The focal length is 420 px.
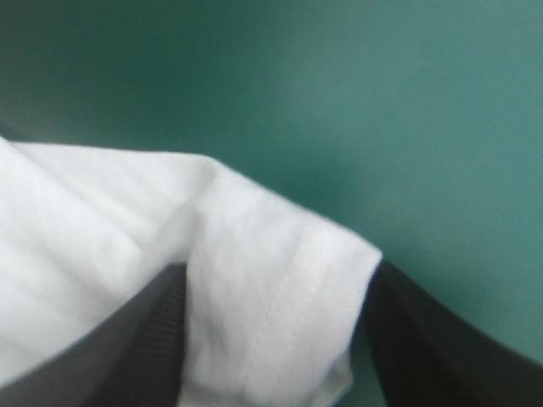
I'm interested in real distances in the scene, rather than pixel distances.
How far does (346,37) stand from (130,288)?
0.095 m

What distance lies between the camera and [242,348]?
0.325ft

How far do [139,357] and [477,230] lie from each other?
97mm

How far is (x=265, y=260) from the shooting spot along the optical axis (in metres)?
0.102

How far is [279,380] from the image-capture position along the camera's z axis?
0.322 ft

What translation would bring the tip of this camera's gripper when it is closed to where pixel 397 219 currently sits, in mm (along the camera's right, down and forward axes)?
(36, -22, 2)

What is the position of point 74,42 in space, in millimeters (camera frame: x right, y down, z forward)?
(-61, -44, 130)

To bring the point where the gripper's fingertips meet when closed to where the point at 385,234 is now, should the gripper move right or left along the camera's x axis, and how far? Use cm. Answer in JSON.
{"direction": "right", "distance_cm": 3.3}

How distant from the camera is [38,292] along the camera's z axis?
124 millimetres

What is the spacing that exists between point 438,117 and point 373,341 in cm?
6.6

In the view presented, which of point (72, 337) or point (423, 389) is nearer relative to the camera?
point (423, 389)

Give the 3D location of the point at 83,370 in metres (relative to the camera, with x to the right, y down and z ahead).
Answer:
(-0.031, 0.031, 0.070)

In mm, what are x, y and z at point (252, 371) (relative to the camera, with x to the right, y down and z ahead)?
(-4, 44, 98)

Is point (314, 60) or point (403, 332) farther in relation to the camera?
point (314, 60)

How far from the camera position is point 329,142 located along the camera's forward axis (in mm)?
125

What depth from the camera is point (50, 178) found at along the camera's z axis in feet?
0.407

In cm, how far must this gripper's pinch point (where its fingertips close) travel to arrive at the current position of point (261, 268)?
2.4

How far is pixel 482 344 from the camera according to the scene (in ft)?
0.254

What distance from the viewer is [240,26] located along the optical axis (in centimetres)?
12.7

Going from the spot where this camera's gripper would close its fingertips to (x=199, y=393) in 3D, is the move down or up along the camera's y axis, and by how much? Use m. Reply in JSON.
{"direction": "down", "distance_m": 0.023}

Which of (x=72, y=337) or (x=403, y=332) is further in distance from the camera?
(x=72, y=337)

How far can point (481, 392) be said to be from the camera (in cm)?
6.2

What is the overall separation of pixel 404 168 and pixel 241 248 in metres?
0.055

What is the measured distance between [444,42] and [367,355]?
0.094 m

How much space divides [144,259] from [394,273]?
67 millimetres
